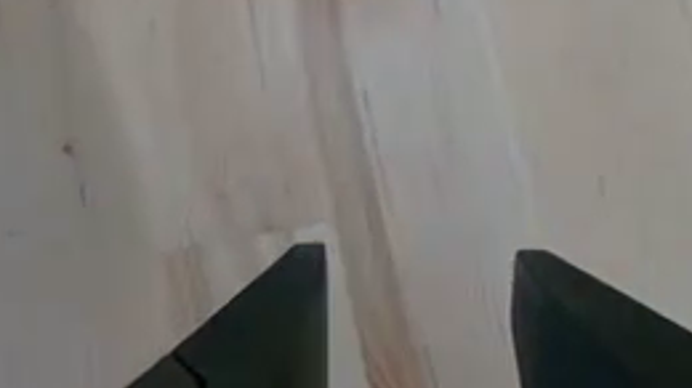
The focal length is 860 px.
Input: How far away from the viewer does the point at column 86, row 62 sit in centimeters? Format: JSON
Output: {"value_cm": 20.2}
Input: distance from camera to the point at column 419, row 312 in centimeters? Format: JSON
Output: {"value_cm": 19.0}
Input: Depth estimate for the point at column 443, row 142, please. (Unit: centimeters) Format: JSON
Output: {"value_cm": 19.5}
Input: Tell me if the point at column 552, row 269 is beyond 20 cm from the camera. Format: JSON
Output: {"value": false}
